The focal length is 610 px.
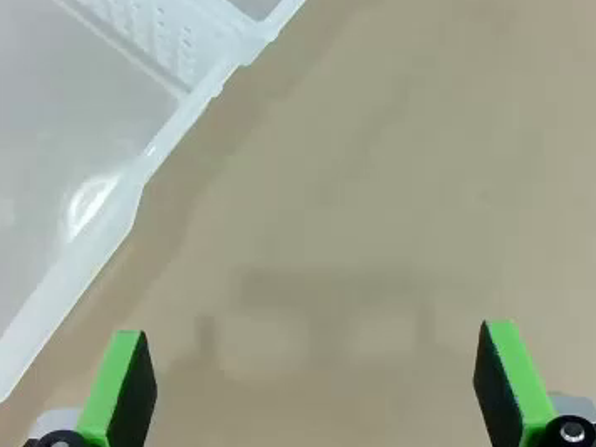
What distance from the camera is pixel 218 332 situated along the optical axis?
25.8 centimetres

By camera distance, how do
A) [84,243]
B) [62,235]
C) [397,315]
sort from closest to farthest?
[84,243] → [62,235] → [397,315]

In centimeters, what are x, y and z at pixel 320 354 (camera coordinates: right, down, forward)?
(1.0, 5.8, 26.4)

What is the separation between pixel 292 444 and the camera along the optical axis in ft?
0.85

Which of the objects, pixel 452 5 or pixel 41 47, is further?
pixel 452 5

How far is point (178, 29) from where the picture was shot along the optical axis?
215 mm

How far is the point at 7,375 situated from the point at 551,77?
10.93 inches

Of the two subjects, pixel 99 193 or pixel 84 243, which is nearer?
pixel 84 243

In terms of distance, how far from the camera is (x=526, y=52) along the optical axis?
0.29 m

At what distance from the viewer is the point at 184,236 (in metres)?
0.26

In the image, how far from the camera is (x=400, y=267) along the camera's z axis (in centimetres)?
27.1

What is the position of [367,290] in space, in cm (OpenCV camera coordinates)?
(3.1, 3.0, 26.8)

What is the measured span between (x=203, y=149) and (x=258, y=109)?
0.099 ft

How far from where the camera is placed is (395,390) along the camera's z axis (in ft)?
0.88

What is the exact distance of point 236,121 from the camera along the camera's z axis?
0.866 ft

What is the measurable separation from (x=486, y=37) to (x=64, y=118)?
205 millimetres

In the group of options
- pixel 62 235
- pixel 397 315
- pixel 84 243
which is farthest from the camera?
pixel 397 315

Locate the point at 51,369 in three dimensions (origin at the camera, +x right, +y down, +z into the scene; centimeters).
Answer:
(-10.7, 6.5, 24.7)

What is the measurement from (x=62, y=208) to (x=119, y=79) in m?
0.06

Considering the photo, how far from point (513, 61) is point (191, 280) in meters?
0.19

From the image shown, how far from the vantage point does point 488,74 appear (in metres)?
0.28

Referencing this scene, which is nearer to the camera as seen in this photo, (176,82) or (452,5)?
(176,82)

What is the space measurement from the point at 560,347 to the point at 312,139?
0.16 metres
